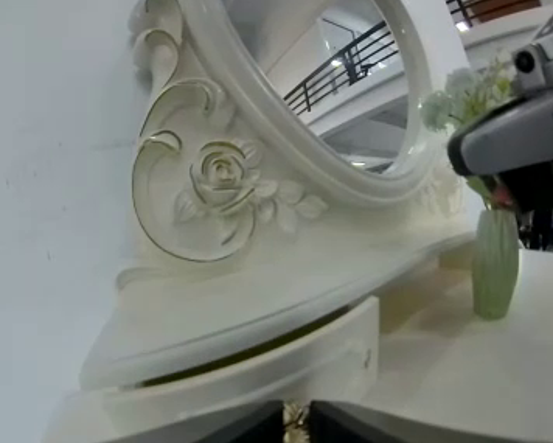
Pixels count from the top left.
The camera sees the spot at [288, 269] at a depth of 0.264 meters.
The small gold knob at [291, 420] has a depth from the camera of 0.082 meters.
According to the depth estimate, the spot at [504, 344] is 0.154 meters from the camera.
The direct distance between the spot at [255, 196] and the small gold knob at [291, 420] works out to 0.212 meters.
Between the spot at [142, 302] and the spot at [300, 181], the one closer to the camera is the spot at [142, 302].
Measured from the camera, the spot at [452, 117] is 0.224 meters away.
